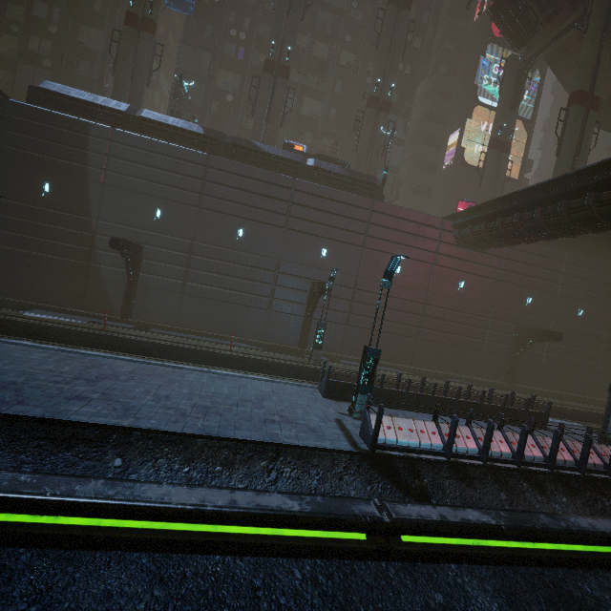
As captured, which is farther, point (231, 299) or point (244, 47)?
point (244, 47)

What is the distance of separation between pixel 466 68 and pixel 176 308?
4278cm

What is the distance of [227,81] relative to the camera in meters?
31.1

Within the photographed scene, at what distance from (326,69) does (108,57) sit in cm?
2155

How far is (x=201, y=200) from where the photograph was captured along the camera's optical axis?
818 inches

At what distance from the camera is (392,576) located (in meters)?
5.78

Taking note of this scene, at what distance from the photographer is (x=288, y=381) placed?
1333 cm

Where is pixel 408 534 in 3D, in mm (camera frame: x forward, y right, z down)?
(6562, 2205, 4912)

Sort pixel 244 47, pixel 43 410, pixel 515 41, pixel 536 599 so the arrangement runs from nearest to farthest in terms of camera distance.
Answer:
pixel 536 599, pixel 43 410, pixel 515 41, pixel 244 47

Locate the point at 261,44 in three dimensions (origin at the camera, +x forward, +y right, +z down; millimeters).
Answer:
(31344, -4555, -26789)

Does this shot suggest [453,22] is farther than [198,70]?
Yes

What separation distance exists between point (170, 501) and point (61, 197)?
71.3 ft

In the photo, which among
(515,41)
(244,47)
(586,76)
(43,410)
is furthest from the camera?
(244,47)

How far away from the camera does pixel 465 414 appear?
13.2 meters

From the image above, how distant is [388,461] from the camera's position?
27.1ft

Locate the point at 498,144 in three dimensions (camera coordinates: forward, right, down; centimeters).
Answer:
(2920, 1848, -1538)

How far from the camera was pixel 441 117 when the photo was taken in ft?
125

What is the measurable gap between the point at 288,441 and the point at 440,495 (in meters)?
4.29

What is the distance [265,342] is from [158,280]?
8.37m

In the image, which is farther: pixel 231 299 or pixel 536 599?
pixel 231 299

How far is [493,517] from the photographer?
7.01 metres

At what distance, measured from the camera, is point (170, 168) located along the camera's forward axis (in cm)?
2025

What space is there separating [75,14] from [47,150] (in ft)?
66.8
